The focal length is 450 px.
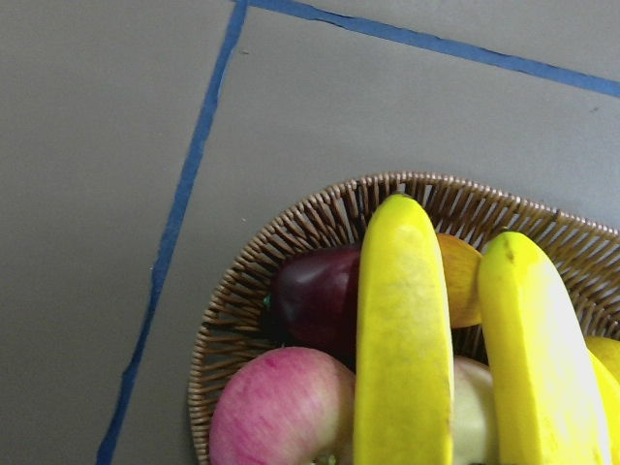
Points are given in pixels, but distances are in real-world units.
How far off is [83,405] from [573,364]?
0.899 ft

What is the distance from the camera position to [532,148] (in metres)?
0.289

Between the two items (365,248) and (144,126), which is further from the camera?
(144,126)

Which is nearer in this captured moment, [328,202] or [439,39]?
[328,202]

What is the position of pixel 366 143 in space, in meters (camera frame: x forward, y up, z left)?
(0.291, 0.057, -0.036)

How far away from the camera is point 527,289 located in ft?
0.634

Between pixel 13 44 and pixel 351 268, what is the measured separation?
0.274 m

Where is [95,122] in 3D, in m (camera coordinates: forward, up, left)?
(0.294, 0.071, 0.142)

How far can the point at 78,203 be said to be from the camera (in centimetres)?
29.0

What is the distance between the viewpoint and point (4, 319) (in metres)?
0.286

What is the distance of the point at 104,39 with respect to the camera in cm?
29.8

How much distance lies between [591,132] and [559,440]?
0.206m

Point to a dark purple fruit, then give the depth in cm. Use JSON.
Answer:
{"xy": [316, 296], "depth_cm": 22.2}

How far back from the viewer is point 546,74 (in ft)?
0.961

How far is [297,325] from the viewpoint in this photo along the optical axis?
226mm

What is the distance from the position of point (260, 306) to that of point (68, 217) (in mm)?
141

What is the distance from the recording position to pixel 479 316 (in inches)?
8.86

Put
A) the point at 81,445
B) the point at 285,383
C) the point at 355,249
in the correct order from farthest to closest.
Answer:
the point at 81,445 > the point at 355,249 > the point at 285,383
